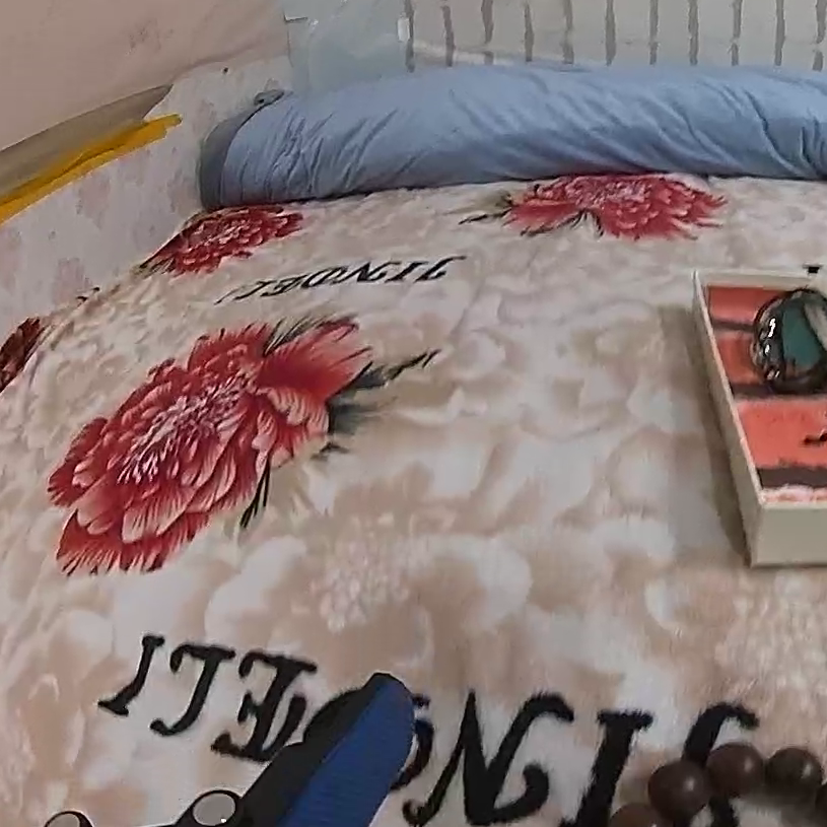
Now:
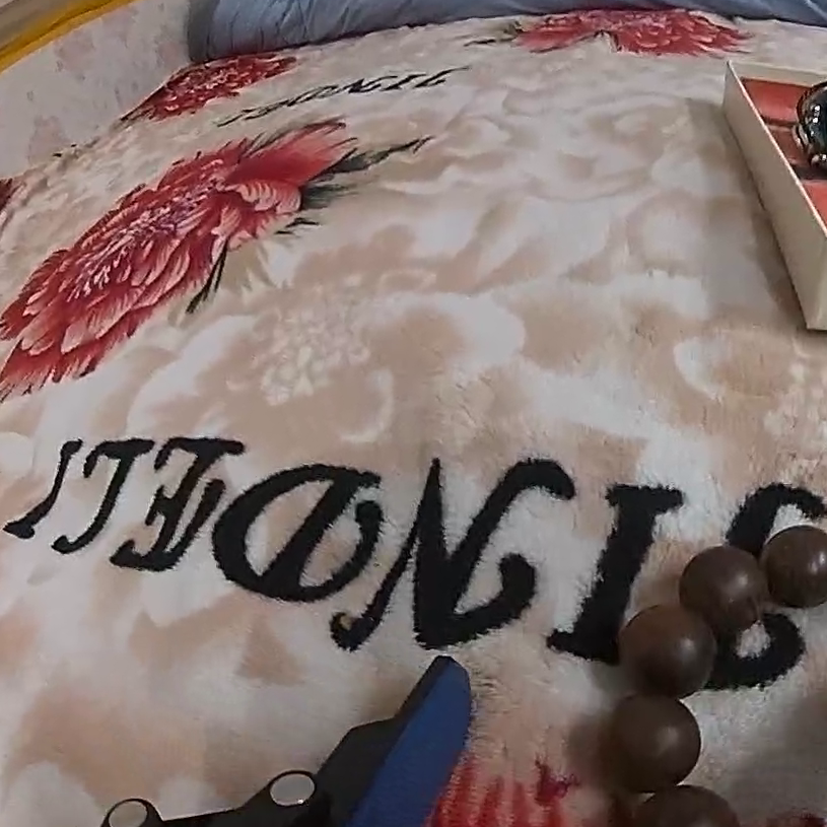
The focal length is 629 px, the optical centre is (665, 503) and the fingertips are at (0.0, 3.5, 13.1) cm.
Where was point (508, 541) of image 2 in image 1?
[528, 755]
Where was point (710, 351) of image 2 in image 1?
[673, 594]
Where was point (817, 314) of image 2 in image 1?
[757, 556]
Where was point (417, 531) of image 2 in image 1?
[462, 744]
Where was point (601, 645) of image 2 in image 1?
out of view
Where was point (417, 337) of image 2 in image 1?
[446, 584]
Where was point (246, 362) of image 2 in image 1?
[304, 588]
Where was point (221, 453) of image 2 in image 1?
[298, 671]
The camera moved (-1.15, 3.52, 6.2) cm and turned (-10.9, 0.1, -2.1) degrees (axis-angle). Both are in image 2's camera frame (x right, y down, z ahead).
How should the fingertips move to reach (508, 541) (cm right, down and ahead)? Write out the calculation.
Same point in image 1: (528, 755)
Lens distortion: too large to triangulate
Estimated depth ~ 14.4 cm
Right of the camera = (x - centre x) * depth / focal length = (508 - 665) * 14.4 / 629 = -3.6 cm
Down from the camera = (y - centre y) * depth / focal length = (541 - 503) * 14.4 / 629 = 0.9 cm
From the fingertips = (right, down, depth) - fingertips = (-3.6, 0.9, 14.4) - (0.0, 3.5, 13.1) = (-3.6, -2.6, 1.3) cm
Between the fingers? no
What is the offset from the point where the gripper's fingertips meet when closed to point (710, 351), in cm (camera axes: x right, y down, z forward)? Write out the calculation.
Same point in image 1: (673, 594)
Lens distortion: small
Corrected for the turn = (673, 594) rotated by (10.9, -0.1, 2.1) degrees = (671, 474)
Disparity in y = 474 - 351 = 123 px
Pixels from centre = 474 - 503 = -29 px
Depth = (focal length * move down - pixels from centre * move ahead) / disparity = (629 * 3.52 - (-29) * 6.2) / 123 = (2214.08 - (-179.8)) / 123 = 2393.88 / 123 = 19.5 cm
Right of the camera = (x - centre x) * depth / focal length = (710 - 665) * 19.5 / 629 = 1.4 cm
Down from the camera = (y - centre y) * depth / focal length = (351 - 503) * 19.5 / 629 = -4.7 cm
From the fingertips = (right, down, depth) - fingertips = (1.4, -4.7, 19.5) - (0.0, 3.5, 13.1) = (1.4, -8.2, 6.4) cm
Between the fingers? no
